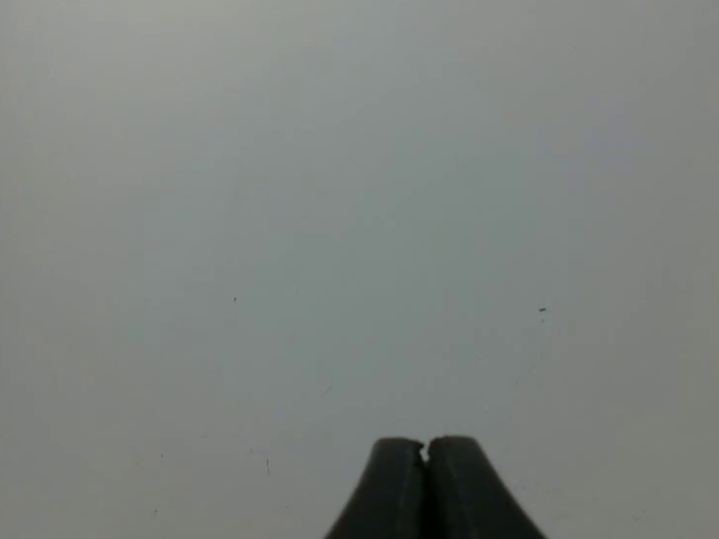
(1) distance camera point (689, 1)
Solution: Looks like 55.7 centimeters.
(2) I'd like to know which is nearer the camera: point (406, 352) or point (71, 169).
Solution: Point (406, 352) is closest.
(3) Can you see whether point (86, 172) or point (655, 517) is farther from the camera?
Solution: point (86, 172)
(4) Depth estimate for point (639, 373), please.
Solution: I'd say 57.2 centimeters.
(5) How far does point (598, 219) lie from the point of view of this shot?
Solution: Close to 58.2 centimeters.
